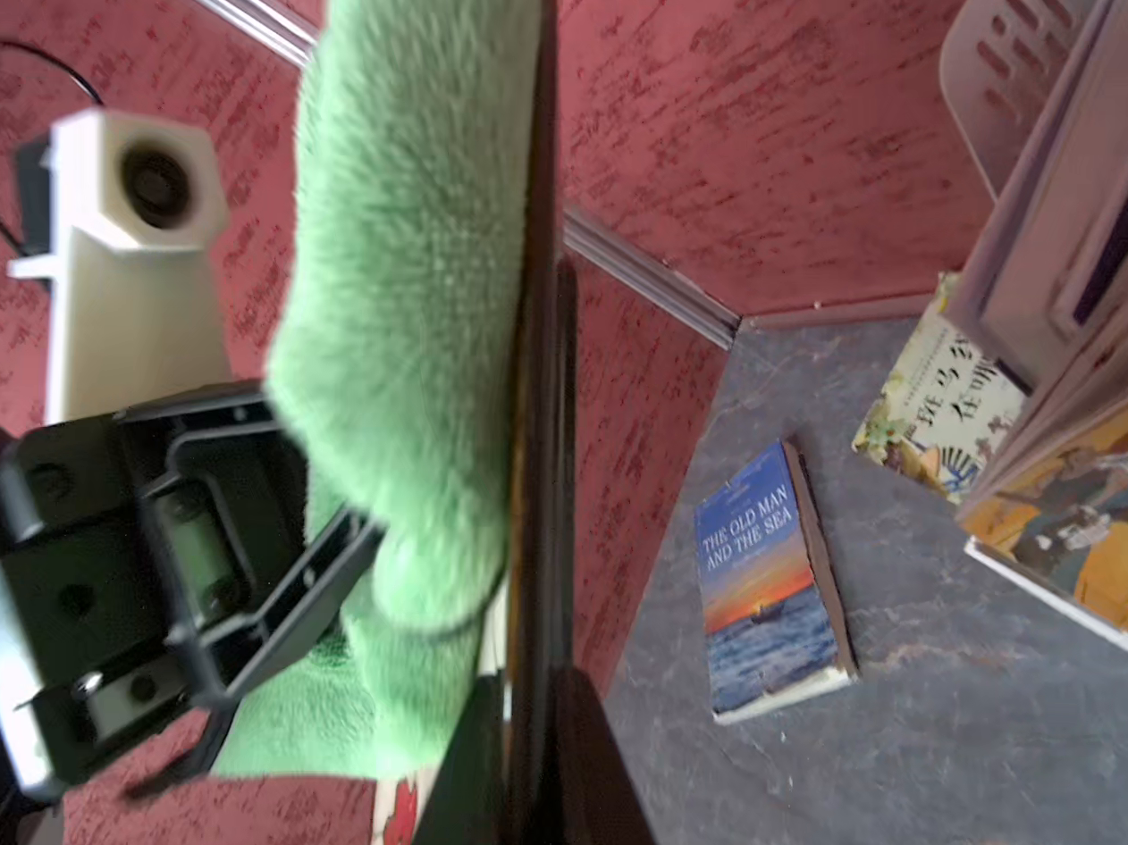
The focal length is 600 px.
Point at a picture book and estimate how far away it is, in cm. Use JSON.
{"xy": [780, 657], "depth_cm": 51.4}
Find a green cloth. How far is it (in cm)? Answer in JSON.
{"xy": [393, 166], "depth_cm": 7.8}
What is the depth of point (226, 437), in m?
0.136
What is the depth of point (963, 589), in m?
0.429
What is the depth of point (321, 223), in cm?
8.0
